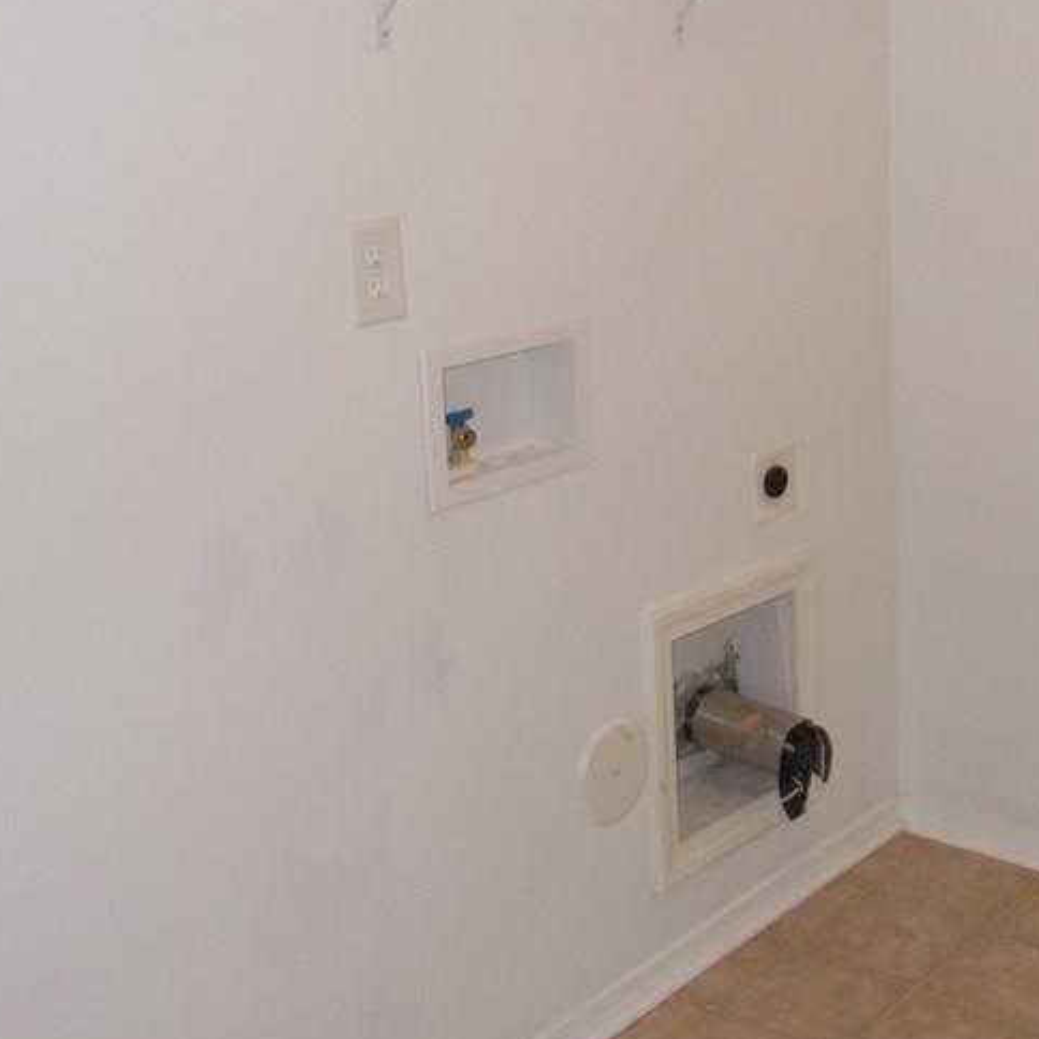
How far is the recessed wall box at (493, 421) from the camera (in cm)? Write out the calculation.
Opposite edges: (574, 334), (435, 510)
True size ≈ 29.8 cm
Size in pixels = √((574 - 435)² + (510 - 334)²) = 224 px
Focal length ≈ 1650 px
Distance from the camera = focal length × true size / size in pixels = 1650 × 29.8 / 224 = 219.5 cm
